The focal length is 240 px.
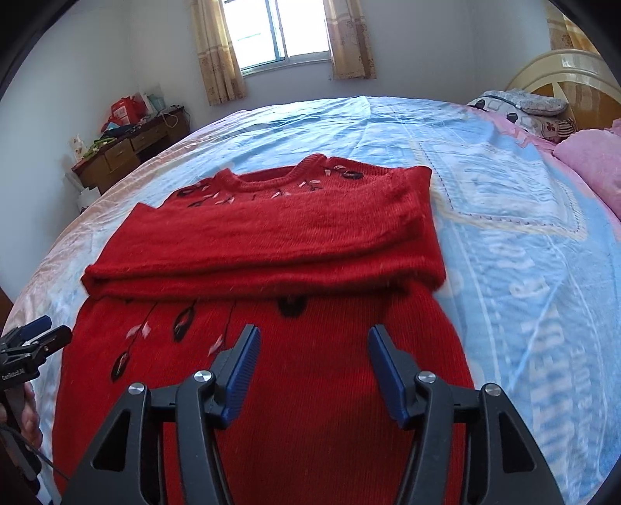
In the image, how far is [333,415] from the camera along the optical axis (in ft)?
0.316

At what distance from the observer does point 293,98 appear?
168.4 cm

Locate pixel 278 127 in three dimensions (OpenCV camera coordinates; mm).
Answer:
(-90, -366, 546)

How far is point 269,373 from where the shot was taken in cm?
11.7

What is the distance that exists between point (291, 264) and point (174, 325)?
0.314 feet

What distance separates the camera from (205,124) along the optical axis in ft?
6.261

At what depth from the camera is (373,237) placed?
15.1 centimetres

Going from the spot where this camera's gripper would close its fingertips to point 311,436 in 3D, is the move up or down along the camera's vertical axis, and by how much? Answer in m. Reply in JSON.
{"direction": "down", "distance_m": 0.042}

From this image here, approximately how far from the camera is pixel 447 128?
1.392 feet

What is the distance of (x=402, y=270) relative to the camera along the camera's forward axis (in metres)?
0.129

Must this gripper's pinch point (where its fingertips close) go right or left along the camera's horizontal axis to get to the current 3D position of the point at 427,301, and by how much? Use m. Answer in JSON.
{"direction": "right", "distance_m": 0.062}

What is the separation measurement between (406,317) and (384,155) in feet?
0.902

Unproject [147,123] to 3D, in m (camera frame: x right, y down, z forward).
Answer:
(-1.415, -1.238, 1.395)

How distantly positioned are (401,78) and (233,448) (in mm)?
2166

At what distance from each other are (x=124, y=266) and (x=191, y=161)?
1.345 feet

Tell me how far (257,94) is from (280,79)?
10.13 inches

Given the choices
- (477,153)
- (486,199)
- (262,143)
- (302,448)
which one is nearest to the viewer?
(302,448)

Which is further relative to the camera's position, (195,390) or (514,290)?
(514,290)

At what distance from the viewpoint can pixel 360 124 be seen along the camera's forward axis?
0.462 meters

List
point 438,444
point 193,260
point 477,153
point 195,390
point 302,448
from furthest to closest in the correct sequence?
point 477,153 → point 193,260 → point 302,448 → point 195,390 → point 438,444

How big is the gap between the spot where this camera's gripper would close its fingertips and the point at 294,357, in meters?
0.017

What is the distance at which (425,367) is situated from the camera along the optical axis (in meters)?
0.099

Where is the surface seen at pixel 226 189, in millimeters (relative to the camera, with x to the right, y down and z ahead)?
(-118, -107, 302)

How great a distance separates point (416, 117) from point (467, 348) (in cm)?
65.3

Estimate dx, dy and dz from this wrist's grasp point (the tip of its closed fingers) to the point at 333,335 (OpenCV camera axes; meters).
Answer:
(0.011, 0.001, -0.002)

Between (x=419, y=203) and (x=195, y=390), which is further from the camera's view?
(x=419, y=203)

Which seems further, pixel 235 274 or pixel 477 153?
pixel 477 153
